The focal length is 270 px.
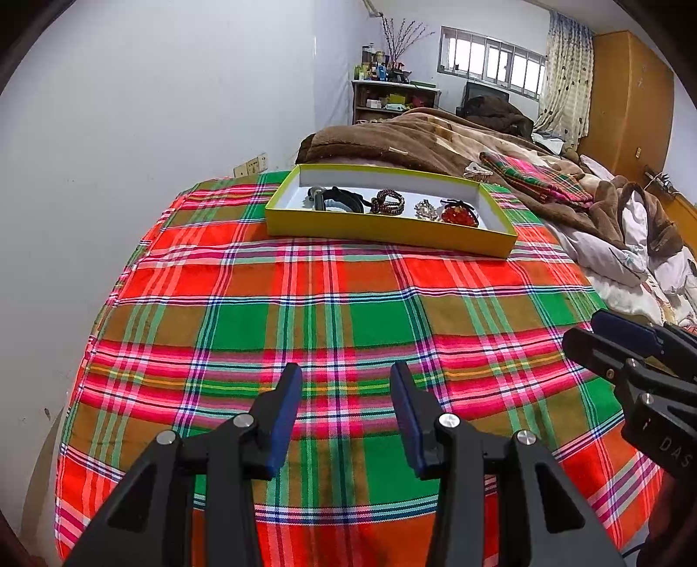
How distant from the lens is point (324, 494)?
0.385 feet

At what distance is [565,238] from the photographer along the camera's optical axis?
0.440 m

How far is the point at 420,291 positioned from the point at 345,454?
0.478 feet

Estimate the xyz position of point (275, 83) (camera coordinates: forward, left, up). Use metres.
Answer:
(0.996, 0.344, 1.097)

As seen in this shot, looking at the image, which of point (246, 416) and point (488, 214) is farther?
point (488, 214)

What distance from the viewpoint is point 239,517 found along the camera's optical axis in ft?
0.137

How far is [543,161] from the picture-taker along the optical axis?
103.8 cm

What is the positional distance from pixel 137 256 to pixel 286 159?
133.4cm

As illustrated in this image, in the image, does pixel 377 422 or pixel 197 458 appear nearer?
pixel 197 458

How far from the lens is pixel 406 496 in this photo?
116 millimetres

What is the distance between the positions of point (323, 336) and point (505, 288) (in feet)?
0.595

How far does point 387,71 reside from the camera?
1.649 meters

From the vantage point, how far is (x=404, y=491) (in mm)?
118

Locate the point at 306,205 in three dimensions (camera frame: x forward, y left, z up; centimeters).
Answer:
(32.9, 4.8, 12.2)

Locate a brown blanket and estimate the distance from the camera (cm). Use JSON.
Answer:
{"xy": [414, 140], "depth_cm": 57.4}

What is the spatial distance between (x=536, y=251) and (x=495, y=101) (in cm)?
227.8

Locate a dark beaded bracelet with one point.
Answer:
(388, 203)

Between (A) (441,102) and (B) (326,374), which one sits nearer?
(B) (326,374)

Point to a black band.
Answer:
(336, 199)

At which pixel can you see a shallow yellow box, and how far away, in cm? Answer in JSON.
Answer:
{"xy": [384, 233], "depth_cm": 26.5}

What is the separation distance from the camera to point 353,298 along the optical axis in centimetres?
21.9
